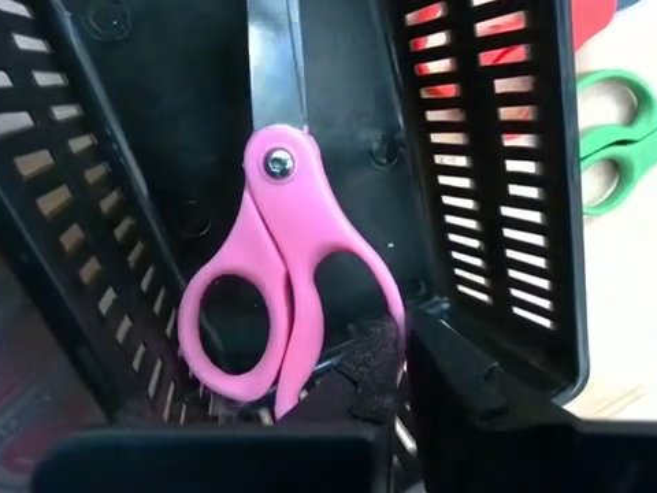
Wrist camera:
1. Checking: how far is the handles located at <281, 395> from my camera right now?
roughly 10.4 centimeters
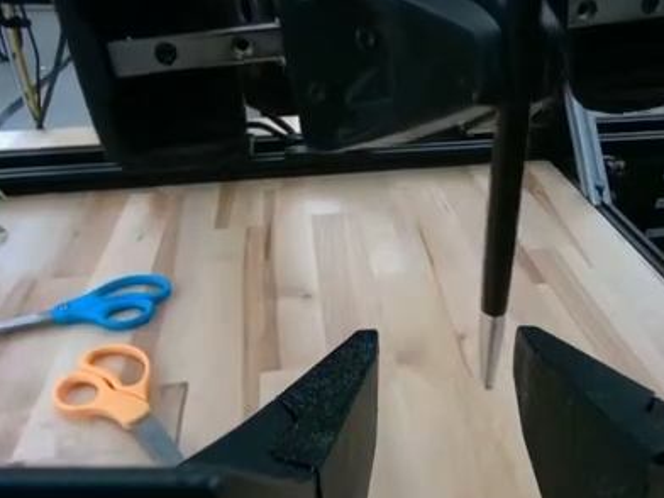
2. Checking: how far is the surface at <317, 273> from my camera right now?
roughly 44.2 centimeters
